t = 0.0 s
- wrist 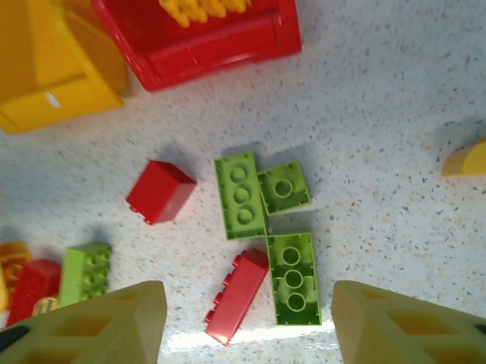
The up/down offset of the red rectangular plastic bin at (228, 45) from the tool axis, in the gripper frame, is seven centimetres up.
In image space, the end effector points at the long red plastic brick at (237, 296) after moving down.
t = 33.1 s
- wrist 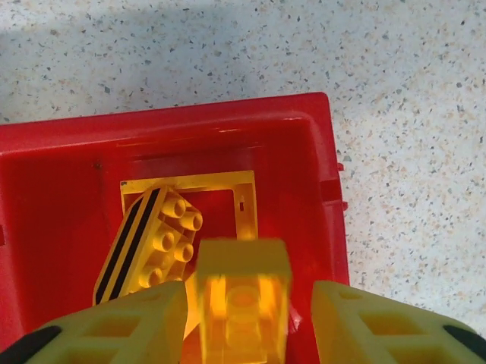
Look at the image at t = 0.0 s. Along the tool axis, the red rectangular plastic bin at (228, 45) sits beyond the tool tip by fifteen centimetres.
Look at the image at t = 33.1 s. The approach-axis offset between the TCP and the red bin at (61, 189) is four centimetres.
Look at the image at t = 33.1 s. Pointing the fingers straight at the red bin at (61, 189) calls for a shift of eight centimetres left and two centimetres up.
